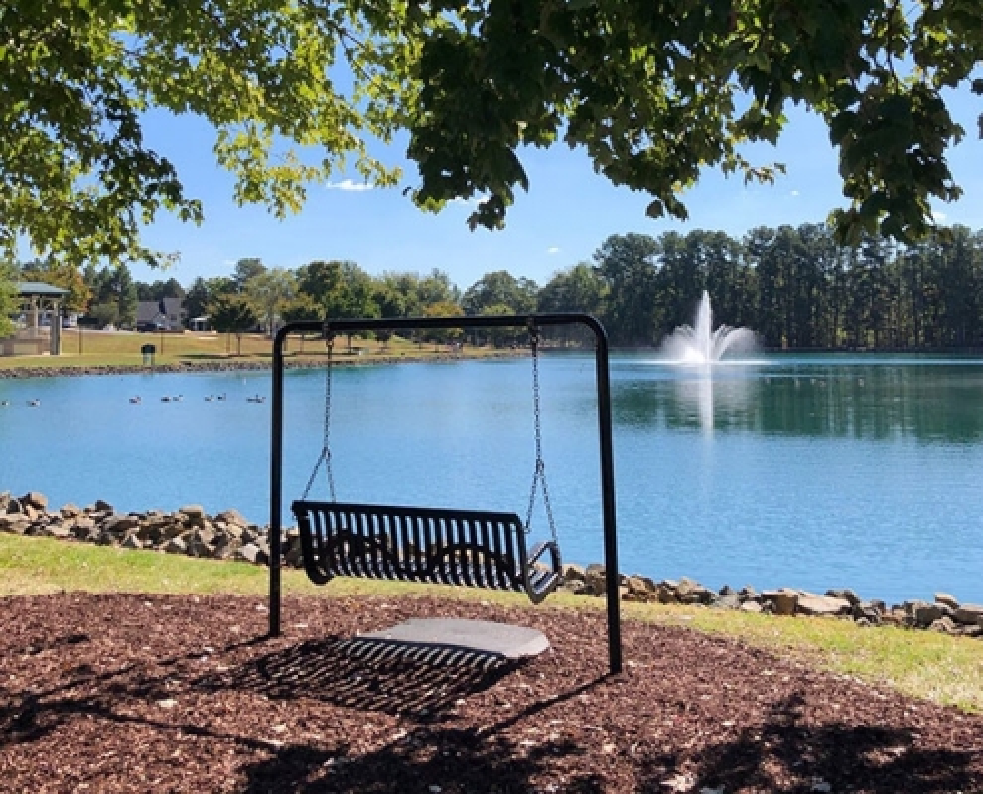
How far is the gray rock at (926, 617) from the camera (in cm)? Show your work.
Endpoints: (912, 615), (944, 615)
Actual size ≈ 30.2 cm
Size in the image = 944 - 912 = 32 px
Focal length ≈ 920 px
Depth = focal length × actual size / size in the image = 920 × 30.2 / 32 = 868.2 cm
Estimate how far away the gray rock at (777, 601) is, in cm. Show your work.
Endpoints: (761, 597), (798, 597)
Actual size ≈ 34.9 cm
Size in the image = 798 - 761 = 37 px
Depth = focal length × actual size / size in the image = 920 × 34.9 / 37 = 867.8 cm
